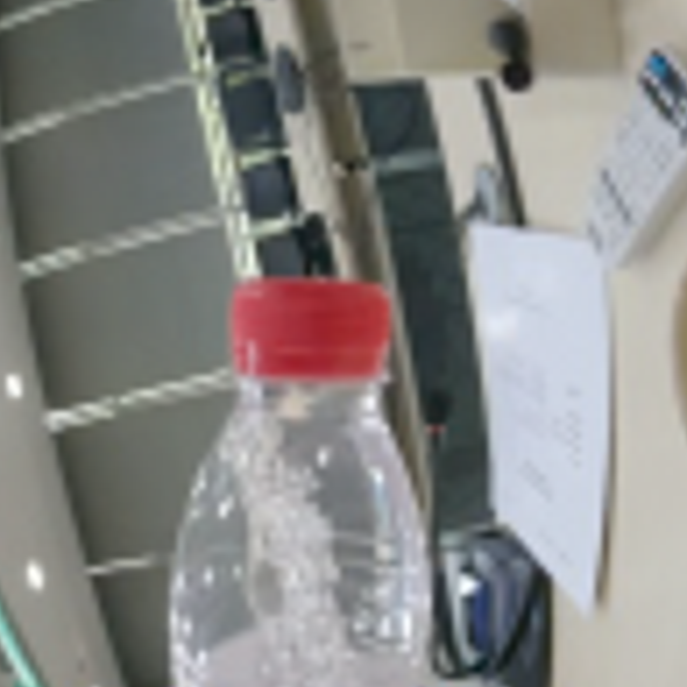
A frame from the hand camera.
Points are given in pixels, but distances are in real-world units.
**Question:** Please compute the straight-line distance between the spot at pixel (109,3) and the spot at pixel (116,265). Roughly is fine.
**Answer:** 8 feet

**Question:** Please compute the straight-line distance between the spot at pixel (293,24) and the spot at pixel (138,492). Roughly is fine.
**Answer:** 14 feet

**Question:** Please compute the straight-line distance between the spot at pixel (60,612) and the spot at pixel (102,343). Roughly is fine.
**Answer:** 7 feet

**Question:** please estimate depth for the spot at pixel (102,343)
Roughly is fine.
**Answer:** 16 feet

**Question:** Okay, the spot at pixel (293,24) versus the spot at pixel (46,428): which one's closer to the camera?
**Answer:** the spot at pixel (293,24)

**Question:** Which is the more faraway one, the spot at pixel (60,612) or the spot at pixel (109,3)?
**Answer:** the spot at pixel (109,3)

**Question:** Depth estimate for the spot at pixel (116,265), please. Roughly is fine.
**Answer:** 16 feet

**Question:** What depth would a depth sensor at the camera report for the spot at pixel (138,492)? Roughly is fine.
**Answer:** 16 feet

